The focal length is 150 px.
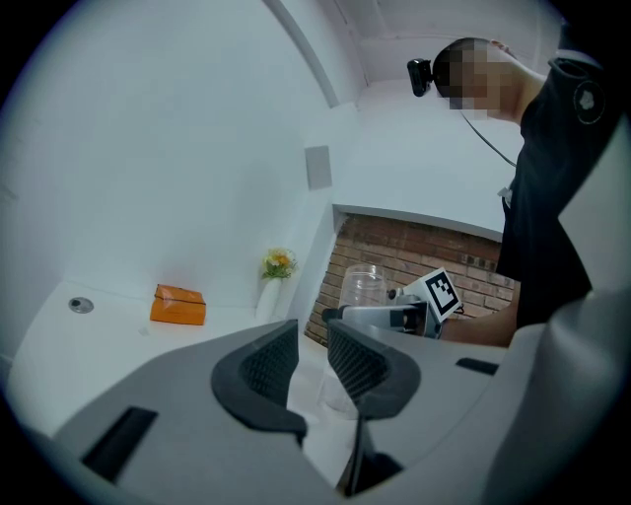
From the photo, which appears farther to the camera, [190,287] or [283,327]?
[190,287]

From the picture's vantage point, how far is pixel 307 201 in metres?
0.80

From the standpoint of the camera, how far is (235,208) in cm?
50.4

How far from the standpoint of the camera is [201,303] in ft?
1.17

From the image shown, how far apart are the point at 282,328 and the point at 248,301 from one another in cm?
62.7

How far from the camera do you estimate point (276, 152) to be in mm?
586

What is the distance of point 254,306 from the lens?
0.66 meters

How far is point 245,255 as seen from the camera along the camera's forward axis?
1.897 ft

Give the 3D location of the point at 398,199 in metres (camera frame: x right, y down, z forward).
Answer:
(0.394, -0.244, 0.630)

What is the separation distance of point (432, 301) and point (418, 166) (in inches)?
30.95

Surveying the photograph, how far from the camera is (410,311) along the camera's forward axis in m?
0.16

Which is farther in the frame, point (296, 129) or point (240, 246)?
point (296, 129)

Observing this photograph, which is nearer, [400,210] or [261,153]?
[261,153]

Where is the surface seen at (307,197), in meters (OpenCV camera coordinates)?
(-0.047, -0.302, 0.811)

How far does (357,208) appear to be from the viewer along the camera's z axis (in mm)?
745

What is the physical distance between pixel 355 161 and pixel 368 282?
861 millimetres

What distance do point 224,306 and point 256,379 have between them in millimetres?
601
